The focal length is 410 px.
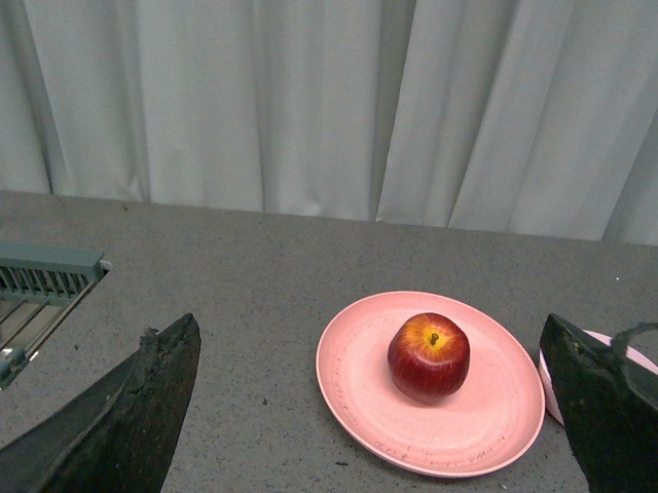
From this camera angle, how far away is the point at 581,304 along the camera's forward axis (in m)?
0.568

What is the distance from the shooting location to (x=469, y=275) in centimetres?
60.8

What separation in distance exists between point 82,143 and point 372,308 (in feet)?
1.894

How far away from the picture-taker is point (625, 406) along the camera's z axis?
0.240 feet

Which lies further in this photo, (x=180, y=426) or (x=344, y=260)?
(x=344, y=260)

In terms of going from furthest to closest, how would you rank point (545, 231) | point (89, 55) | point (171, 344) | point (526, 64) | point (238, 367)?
point (545, 231) > point (89, 55) > point (526, 64) > point (238, 367) > point (171, 344)

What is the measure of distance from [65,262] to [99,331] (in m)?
0.172

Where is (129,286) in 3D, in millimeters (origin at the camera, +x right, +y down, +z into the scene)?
(-271, 45, 555)

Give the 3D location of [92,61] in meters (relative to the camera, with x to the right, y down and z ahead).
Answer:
(-0.362, -0.294, 0.623)

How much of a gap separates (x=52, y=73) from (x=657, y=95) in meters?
0.896

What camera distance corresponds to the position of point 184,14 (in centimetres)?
57.8

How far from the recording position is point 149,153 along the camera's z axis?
0.706 m

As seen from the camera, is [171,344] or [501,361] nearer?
[171,344]

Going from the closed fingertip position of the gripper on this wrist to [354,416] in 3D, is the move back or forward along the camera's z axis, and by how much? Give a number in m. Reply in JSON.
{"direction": "forward", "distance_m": 0.290}

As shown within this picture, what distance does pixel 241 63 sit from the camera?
60.5cm

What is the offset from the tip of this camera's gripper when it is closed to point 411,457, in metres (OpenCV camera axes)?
(0.064, 0.164, 0.261)

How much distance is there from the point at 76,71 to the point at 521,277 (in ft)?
2.462

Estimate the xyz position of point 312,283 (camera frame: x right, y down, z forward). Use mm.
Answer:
(-22, 43, 571)

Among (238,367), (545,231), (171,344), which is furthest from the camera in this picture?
(545,231)

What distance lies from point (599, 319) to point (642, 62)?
1.168 ft

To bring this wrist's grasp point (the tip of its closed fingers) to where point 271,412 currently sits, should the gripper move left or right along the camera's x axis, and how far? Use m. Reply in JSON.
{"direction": "left", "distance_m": 0.065}

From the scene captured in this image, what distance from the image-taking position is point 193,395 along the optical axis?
1.354 feet

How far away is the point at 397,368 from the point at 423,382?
2.7 cm

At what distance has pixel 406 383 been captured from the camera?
383 millimetres

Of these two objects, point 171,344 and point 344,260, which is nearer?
point 171,344

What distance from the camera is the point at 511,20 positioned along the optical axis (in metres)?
0.543

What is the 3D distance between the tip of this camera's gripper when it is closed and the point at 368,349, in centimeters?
37.3
